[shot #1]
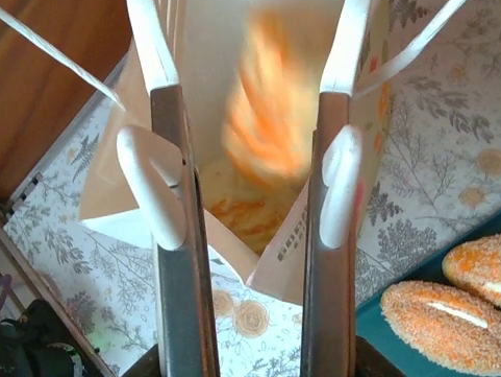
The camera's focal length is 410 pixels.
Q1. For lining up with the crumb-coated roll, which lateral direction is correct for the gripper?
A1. Right.

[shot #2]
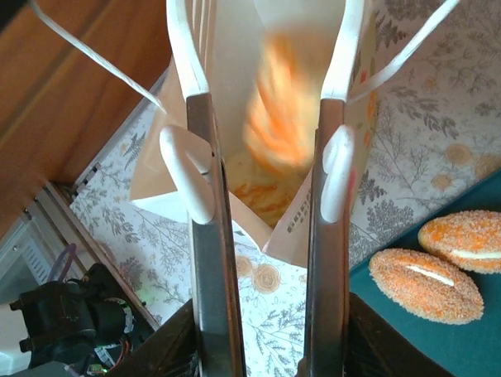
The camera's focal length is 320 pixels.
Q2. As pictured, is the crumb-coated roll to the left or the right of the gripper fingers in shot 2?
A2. Right.

